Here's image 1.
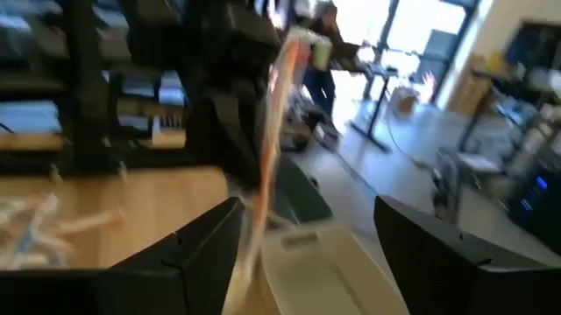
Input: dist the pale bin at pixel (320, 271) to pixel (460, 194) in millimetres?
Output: 1626
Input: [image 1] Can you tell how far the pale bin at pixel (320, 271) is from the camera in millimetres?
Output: 432
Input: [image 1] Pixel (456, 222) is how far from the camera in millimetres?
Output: 1622
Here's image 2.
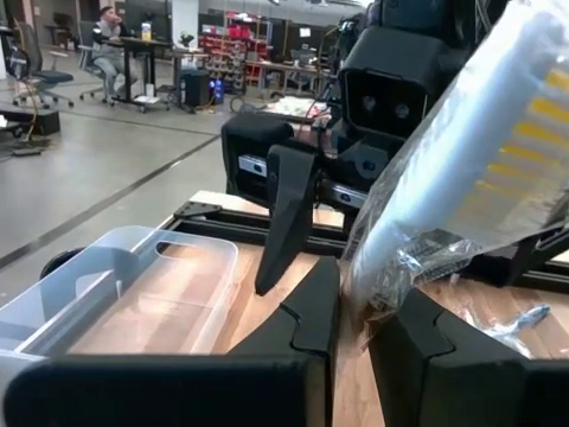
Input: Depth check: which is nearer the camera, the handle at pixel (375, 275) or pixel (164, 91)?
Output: handle at pixel (375, 275)
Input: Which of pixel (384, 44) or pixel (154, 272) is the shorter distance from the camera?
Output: pixel (384, 44)
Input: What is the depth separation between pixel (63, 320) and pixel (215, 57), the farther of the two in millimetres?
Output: 5051
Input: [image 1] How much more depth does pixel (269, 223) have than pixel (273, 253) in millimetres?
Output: 111
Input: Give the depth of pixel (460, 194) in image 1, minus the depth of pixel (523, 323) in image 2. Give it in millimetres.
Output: 1259
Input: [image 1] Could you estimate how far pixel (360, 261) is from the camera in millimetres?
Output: 388
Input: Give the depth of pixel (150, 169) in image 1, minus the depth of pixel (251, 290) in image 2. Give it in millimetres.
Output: 105
